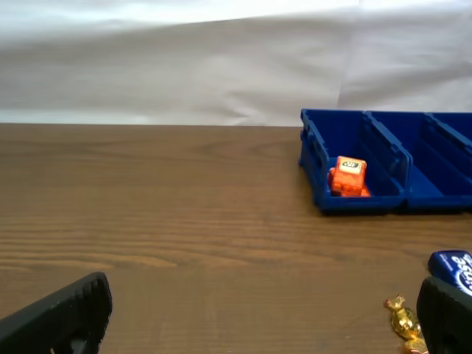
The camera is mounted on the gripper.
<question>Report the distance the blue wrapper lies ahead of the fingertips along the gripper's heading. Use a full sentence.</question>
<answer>The approach depth from the fingertips to the blue wrapper is about 172mm.</answer>
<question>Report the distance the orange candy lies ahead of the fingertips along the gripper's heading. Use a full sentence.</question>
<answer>The approach depth from the fingertips to the orange candy is about 285mm.</answer>
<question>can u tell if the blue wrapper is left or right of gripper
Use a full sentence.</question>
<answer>To grasp the blue wrapper, the jaws have to slide right.</answer>
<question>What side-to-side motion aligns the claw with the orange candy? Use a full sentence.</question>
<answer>Laterally, the orange candy lies away from the gripper tips by 90mm to the right.</answer>
